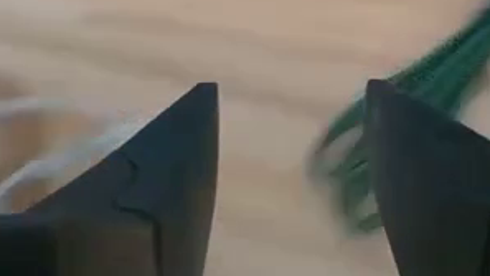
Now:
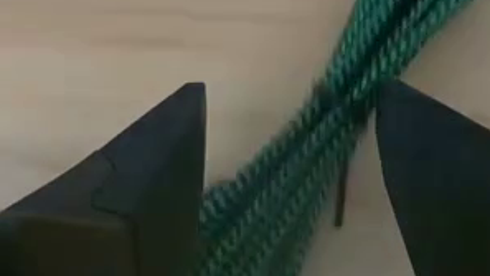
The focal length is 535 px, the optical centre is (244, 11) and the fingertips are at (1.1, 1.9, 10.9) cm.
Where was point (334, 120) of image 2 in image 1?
[480, 36]
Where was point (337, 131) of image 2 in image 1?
[481, 41]
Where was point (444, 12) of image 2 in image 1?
out of view
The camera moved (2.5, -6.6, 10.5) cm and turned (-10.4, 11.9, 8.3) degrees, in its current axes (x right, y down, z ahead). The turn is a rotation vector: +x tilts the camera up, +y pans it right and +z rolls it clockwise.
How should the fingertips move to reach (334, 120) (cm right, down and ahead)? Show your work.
Same point in image 1: (480, 36)
Lens distortion: small
Corrected for the turn = (480, 36) rotated by (10.4, -11.9, -8.3) degrees = (353, -85)
Shift in y = -85 - 120 = -205 px
Pixels from centre = -85 - 11 = -96 px
Depth = (focal length * move down - pixels from centre * move ahead) / shift = (535 * (-6.6) - (-96) * 10.5) / (-205) = (-3531 - (-1008)) / (-205) = -2523 / (-205) = 12.3 cm
Right of the camera = (x - centre x) * depth / focal length = (334 - 244) * 12.3 / 535 = 2.1 cm
Down from the camera = (y - centre y) * depth / focal length = (120 - 11) * 12.3 / 535 = 2.5 cm
From the fingertips = (right, down, depth) - fingertips = (2.1, 2.5, 12.3) - (1.1, 1.9, 10.9) = (1.0, 0.6, 1.4) cm
If I closed now, would that point be between the fingertips? maybe
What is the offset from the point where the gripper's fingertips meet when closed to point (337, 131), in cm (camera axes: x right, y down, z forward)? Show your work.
Same point in image 1: (481, 41)
Lens distortion: small
Corrected for the turn = (481, 41) rotated by (10.4, -11.9, -8.3) degrees = (354, -80)
Shift in y = -80 - 131 = -211 px
Pixels from centre = -80 - 11 = -91 px
Depth = (focal length * move down - pixels from centre * move ahead) / shift = (535 * (-6.6) - (-91) * 10.5) / (-211) = (-3531 - (-955.5)) / (-211) = -2575.5 / (-211) = 12.2 cm
Right of the camera = (x - centre x) * depth / focal length = (337 - 244) * 12.2 / 535 = 2.1 cm
Down from the camera = (y - centre y) * depth / focal length = (131 - 11) * 12.2 / 535 = 2.7 cm
From the fingertips = (right, down, depth) - fingertips = (2.1, 2.7, 12.2) - (1.1, 1.9, 10.9) = (1.0, 0.8, 1.3) cm
If I closed now, would that point be between the fingertips? maybe
